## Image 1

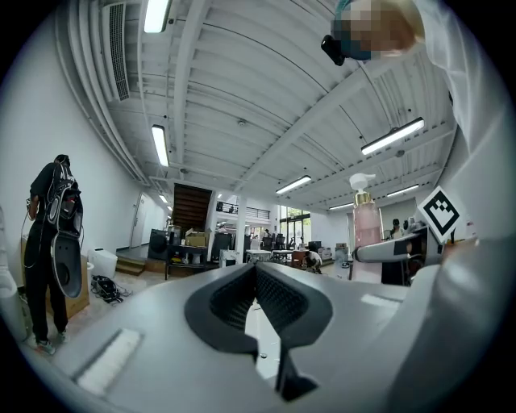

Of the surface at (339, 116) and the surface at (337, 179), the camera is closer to the surface at (339, 116).
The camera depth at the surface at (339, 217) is 5.66 meters.
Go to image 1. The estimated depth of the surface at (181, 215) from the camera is 4.41 meters.
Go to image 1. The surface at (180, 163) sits 2.43 meters from the camera.
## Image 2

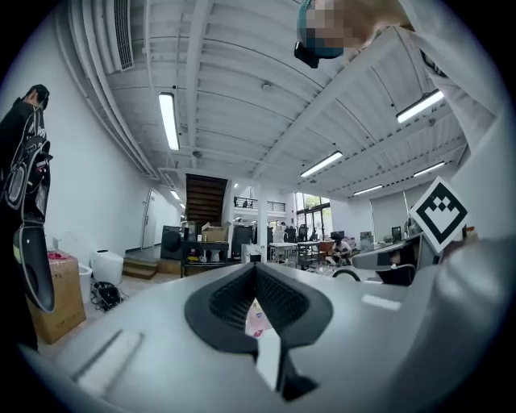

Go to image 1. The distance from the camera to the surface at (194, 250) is 2.72 meters.
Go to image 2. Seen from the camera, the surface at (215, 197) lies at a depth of 4.16 meters.
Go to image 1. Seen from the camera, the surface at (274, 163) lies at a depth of 2.72 meters.
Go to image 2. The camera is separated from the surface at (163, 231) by 2.64 meters.
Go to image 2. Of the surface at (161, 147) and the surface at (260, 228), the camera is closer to the surface at (161, 147).
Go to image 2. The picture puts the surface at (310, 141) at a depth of 2.23 meters.
